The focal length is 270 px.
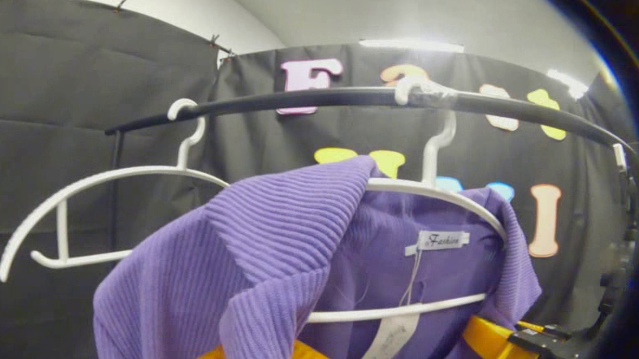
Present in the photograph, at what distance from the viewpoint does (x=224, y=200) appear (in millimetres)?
117

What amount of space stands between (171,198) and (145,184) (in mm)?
136

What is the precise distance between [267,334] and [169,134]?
3.557 ft

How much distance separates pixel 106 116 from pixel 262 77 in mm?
745

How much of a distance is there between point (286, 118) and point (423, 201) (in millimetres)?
945

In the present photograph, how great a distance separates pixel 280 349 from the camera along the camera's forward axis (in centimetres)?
7.9

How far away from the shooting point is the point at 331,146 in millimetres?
1005

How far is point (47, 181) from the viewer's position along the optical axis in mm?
458

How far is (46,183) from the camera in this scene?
45.5cm

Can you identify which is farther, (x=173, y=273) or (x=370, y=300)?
(x=370, y=300)

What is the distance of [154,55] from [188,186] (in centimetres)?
72.7

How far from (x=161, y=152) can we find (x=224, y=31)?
1376 mm

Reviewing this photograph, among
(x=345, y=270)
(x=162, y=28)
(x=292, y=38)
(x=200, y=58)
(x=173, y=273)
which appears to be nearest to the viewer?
(x=173, y=273)

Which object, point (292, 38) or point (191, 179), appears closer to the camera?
point (191, 179)

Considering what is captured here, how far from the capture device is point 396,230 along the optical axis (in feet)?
0.60

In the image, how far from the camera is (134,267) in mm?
99

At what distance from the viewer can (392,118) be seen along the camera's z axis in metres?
0.98

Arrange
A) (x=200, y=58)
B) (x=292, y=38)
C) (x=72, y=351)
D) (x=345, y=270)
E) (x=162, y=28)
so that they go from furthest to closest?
(x=292, y=38) → (x=200, y=58) → (x=162, y=28) → (x=72, y=351) → (x=345, y=270)

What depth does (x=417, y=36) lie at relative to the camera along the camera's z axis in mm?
2400

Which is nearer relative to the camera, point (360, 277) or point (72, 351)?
point (360, 277)

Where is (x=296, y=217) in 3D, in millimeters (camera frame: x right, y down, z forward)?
(-10, 18, 110)

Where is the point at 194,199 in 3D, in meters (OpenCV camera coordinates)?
(-0.512, 0.089, 0.979)

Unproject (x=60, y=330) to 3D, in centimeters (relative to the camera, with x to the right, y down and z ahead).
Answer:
(-82.9, 58.1, 38.1)
